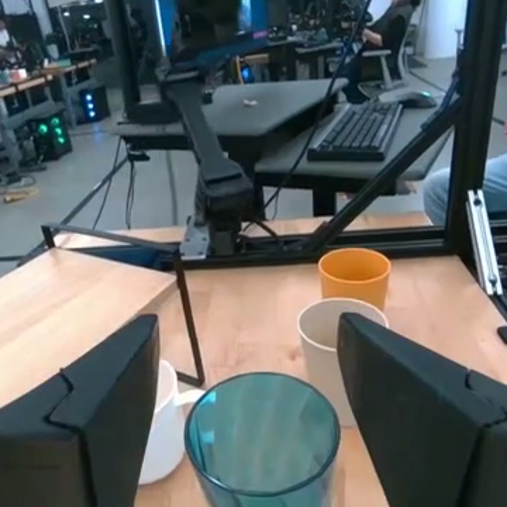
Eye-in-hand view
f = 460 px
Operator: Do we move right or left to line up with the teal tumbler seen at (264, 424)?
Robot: Right
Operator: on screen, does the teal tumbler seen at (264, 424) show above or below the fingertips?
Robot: Below
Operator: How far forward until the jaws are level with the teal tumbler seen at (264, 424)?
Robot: 15.2 centimeters
